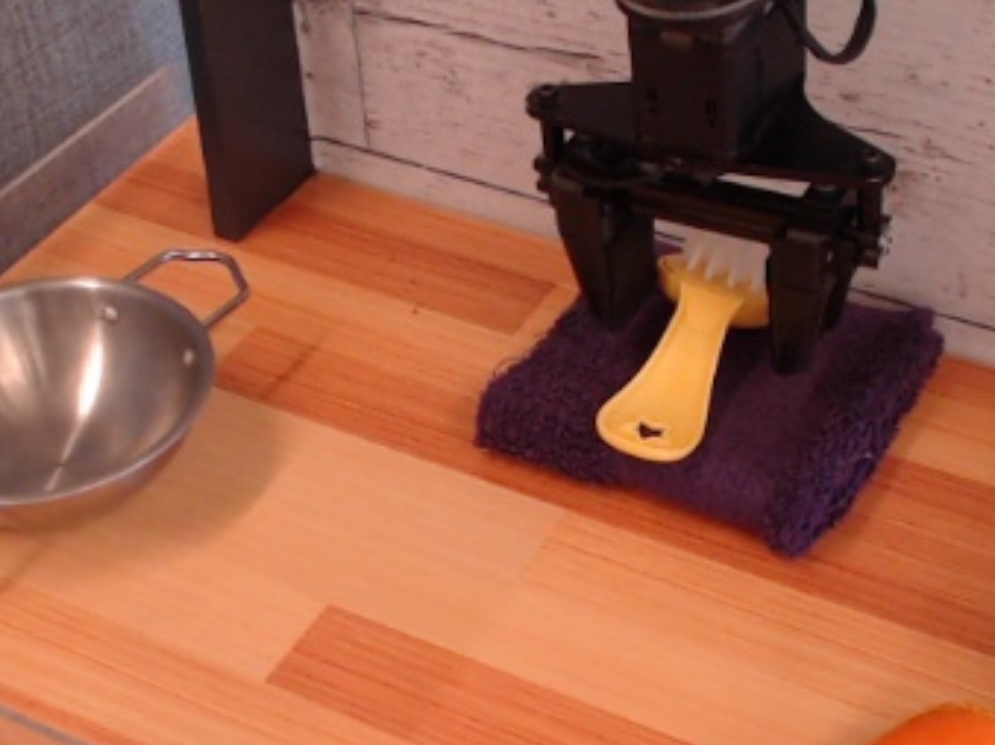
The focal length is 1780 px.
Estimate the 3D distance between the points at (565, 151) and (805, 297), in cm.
8.1
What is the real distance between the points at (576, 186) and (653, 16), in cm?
6.8
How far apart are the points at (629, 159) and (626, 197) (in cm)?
1.1
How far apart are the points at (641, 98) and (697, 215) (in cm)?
3.9
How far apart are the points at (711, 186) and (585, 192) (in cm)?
3.4
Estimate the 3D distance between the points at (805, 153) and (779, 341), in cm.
5.4
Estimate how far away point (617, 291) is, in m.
0.506
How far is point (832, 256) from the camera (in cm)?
45.9
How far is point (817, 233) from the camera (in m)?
0.451
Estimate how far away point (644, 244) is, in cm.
51.3
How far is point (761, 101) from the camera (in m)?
0.454
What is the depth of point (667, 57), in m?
0.436
